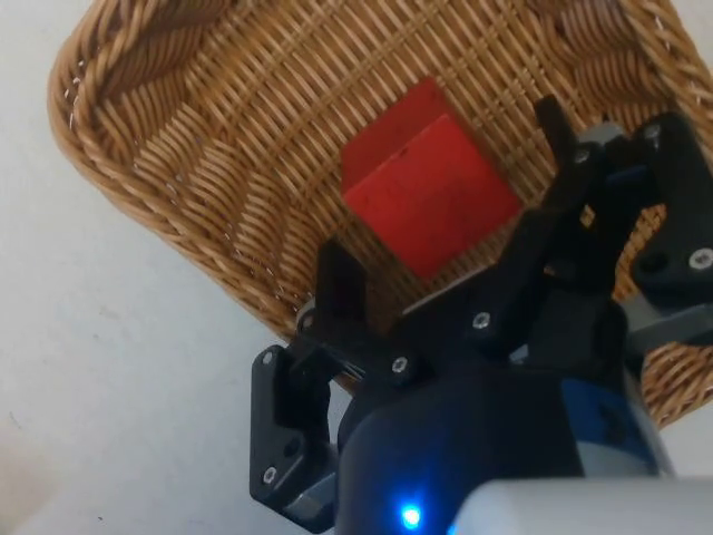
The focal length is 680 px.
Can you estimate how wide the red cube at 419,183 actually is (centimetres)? 4.9 centimetres
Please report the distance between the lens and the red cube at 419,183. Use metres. 0.244 metres
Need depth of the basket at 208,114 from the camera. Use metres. 0.288 metres
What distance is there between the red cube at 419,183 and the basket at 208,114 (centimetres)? 10.2 centimetres
